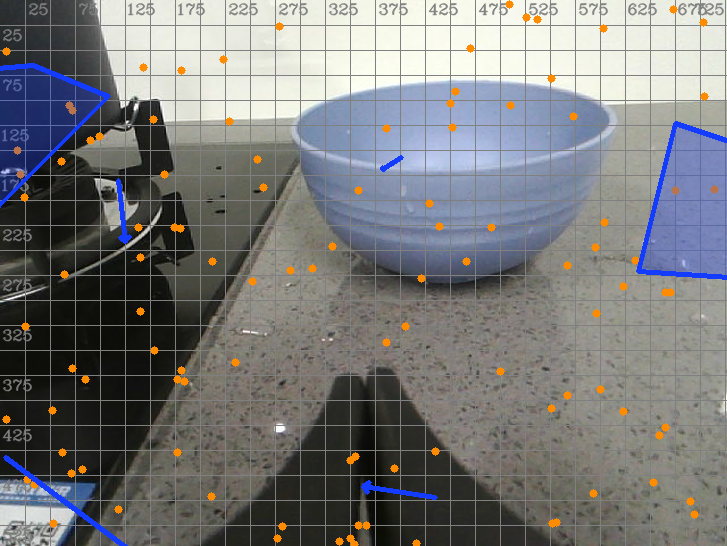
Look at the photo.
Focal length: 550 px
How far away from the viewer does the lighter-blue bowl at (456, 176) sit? 20.1 centimeters.
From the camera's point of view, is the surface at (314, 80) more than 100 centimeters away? No.
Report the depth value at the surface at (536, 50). 53.1 centimeters.
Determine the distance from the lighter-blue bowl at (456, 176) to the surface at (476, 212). 1.8 centimeters.
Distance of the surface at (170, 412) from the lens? 20.6 centimeters.
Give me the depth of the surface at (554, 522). 16.0 centimeters.
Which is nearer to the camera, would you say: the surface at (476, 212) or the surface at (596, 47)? The surface at (476, 212).
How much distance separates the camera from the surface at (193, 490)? 17.6 centimeters.
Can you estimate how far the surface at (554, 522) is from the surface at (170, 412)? 13.5 centimeters.
